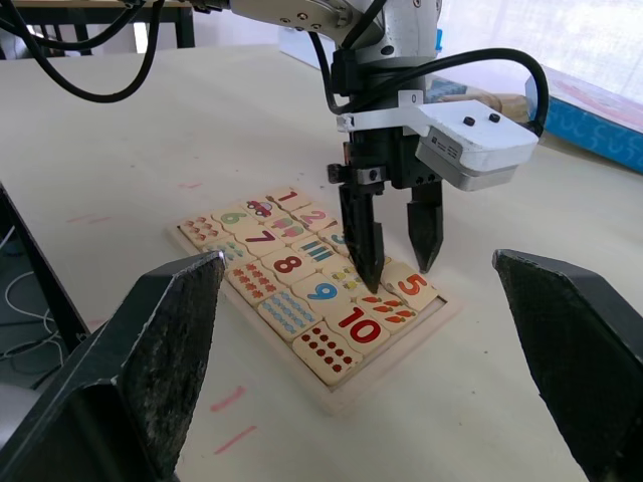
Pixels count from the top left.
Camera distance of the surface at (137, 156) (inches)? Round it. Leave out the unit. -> 16
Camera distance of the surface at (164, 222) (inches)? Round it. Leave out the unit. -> 13
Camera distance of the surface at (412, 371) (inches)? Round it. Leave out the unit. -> 9
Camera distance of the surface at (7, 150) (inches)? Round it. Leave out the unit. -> 16
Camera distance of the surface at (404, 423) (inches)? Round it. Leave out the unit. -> 8
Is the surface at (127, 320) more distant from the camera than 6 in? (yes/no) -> no
